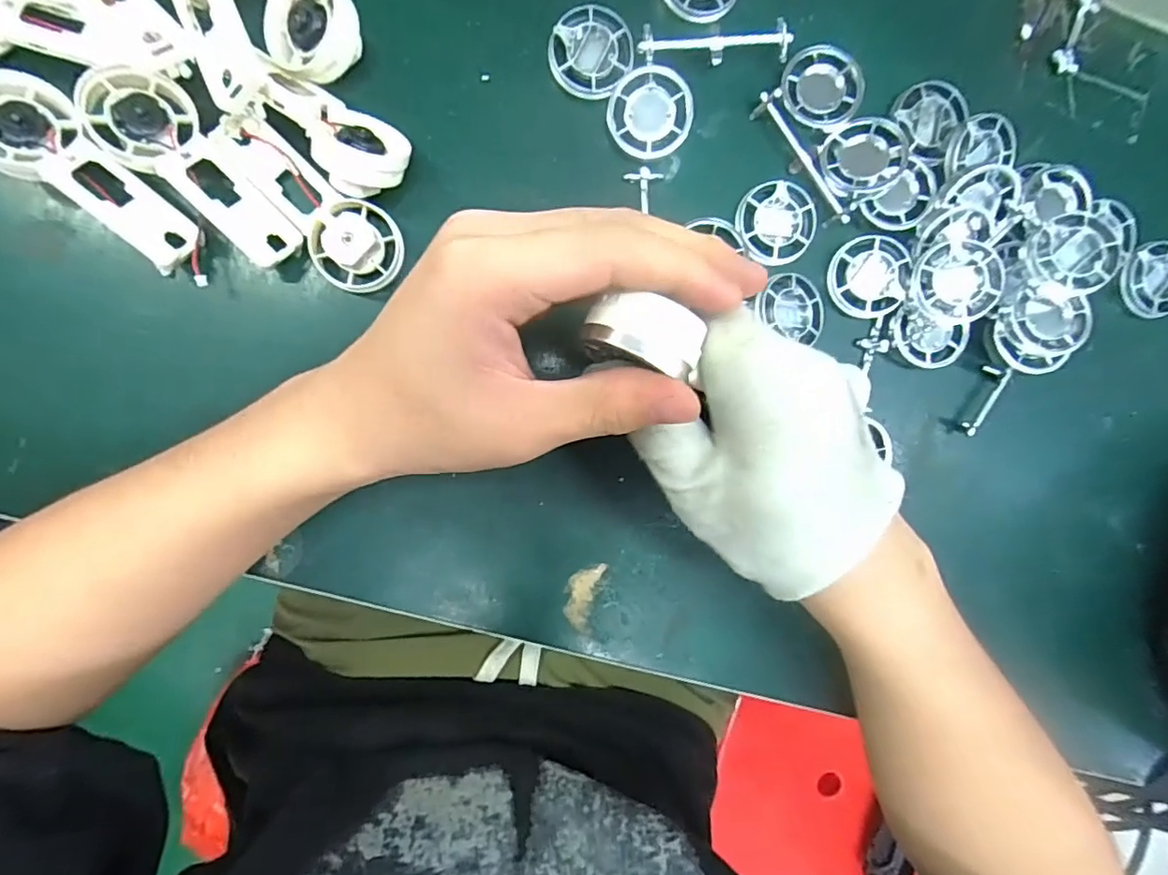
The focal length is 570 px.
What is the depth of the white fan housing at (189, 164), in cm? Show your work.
Edges: (82, 75), (302, 241)
Actual span ~ 11.6 cm
Apparent span = sqrt((302 - 82)**2 + (241 - 75)**2) = 276 px
Distance from the camera = focal length * actual span / apparent span = 570 * 11.6 / 276 = 24.0 cm
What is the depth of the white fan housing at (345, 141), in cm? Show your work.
Edges: (259, 91), (406, 170)
Actual span ~ 7.2 cm
Apparent span = sqrt((406 - 259)**2 + (170 - 91)**2) = 167 px
Distance from the camera = focal length * actual span / apparent span = 570 * 7.2 / 167 = 24.6 cm
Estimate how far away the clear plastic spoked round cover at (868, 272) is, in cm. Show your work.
Edges: (868, 234), (868, 319)
Actual span ~ 4.1 cm
Apparent span = 319 - 234 = 85 px
Distance from the camera = focal length * actual span / apparent span = 570 * 4.1 / 85 = 27.5 cm
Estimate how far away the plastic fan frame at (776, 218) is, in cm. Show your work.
Edges: (777, 179), (777, 267)
Actual span ~ 4.2 cm
Apparent span = 267 - 179 = 88 px
Distance from the camera = focal length * actual span / apparent span = 570 * 4.2 / 88 = 27.2 cm
